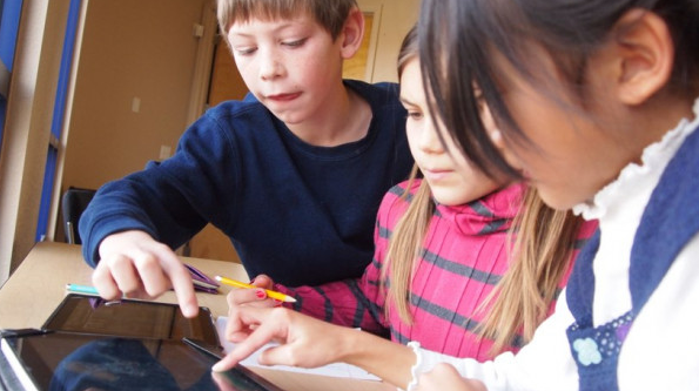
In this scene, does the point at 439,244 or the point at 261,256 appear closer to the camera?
the point at 439,244

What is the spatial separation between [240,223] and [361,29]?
437mm

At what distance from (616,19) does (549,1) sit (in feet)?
0.15

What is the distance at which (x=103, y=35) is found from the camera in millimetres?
3379

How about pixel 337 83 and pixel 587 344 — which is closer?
pixel 587 344

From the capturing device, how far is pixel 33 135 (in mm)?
1816

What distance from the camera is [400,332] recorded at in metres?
1.04

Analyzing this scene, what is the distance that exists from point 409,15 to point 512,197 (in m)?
0.34

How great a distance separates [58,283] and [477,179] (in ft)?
2.36

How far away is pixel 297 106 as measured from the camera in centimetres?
113

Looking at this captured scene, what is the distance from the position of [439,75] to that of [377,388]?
38 cm

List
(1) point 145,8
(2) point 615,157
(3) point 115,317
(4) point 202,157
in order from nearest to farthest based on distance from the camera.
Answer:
(2) point 615,157, (3) point 115,317, (4) point 202,157, (1) point 145,8

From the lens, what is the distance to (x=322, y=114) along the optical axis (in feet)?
4.12

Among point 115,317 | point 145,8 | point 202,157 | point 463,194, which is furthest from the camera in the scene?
point 145,8

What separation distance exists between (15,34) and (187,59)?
2.98m

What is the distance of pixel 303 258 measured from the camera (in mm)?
1246

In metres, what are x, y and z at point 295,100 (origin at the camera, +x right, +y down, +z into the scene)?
(-0.09, -0.16, 1.12)

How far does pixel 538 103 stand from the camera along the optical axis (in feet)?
1.44

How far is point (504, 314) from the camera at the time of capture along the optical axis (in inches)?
35.0

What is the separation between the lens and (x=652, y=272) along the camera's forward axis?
395 millimetres

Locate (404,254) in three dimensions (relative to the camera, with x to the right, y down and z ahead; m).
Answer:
(0.09, 0.10, 1.06)

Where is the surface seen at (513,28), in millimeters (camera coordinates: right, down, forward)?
(112, -114, 439)

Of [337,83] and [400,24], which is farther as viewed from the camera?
[400,24]
